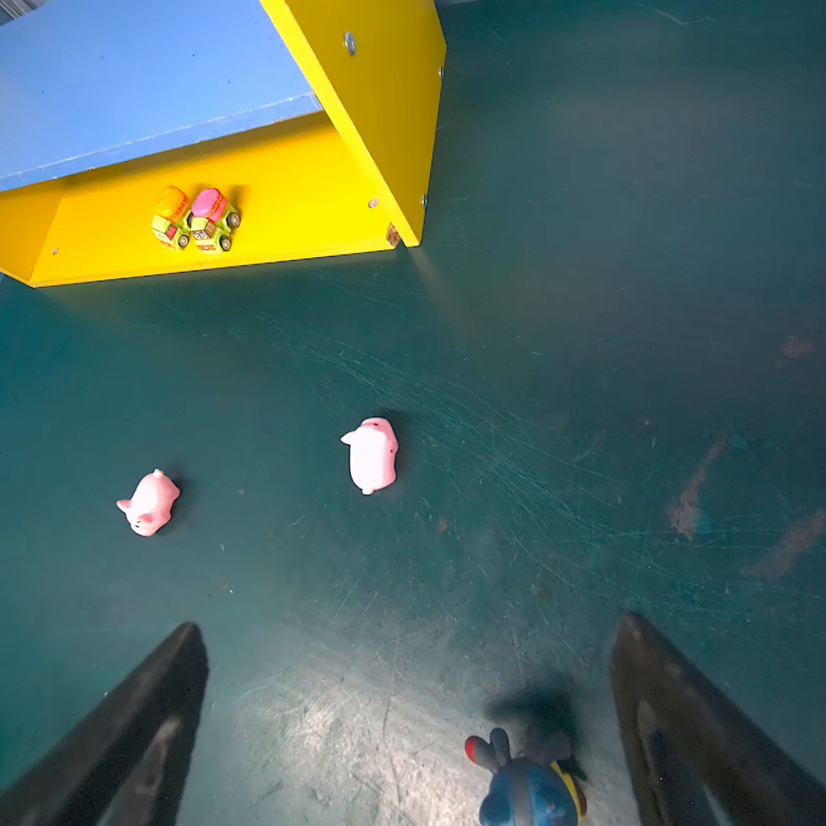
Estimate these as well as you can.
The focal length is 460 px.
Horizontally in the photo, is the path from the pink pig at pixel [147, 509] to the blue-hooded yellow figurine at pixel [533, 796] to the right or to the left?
right
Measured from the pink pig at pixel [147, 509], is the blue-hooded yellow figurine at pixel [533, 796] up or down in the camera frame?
down
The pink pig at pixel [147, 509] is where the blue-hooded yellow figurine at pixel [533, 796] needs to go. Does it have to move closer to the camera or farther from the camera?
farther
